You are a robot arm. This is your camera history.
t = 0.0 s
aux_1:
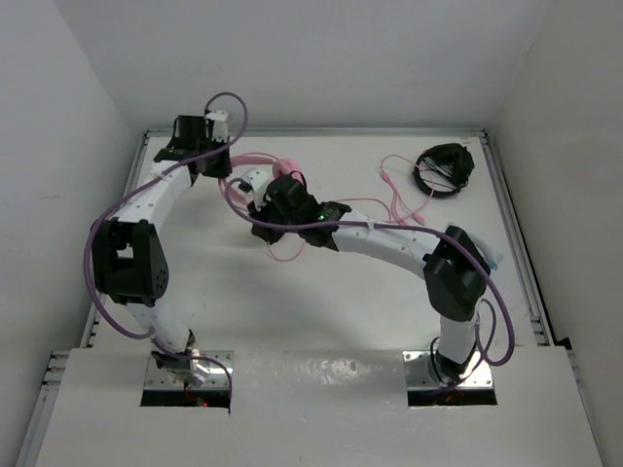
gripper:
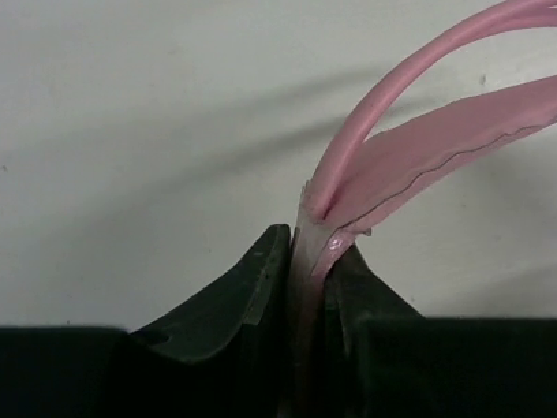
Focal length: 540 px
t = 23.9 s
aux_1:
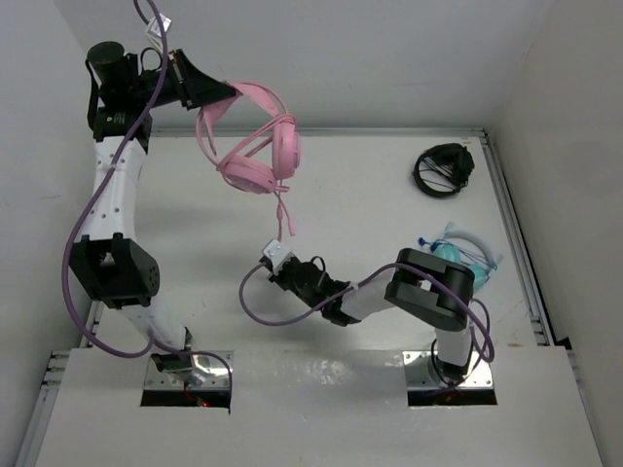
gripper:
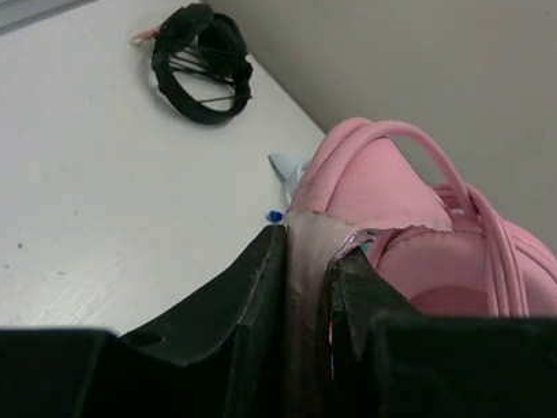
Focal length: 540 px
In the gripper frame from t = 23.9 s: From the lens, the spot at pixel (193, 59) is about 32.7 in away.
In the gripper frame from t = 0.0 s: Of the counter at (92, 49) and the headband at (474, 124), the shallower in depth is the headband.
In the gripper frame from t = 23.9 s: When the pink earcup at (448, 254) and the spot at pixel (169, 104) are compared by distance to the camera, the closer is the pink earcup at (448, 254).
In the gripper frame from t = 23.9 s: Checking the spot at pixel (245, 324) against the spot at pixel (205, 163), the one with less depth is the spot at pixel (245, 324).
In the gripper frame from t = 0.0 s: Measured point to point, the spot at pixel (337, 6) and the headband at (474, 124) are 7.2 in apart.
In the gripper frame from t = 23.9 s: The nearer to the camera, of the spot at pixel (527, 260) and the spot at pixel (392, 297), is the spot at pixel (392, 297).
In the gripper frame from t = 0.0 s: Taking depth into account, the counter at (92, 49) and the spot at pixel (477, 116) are 9.2 in apart.
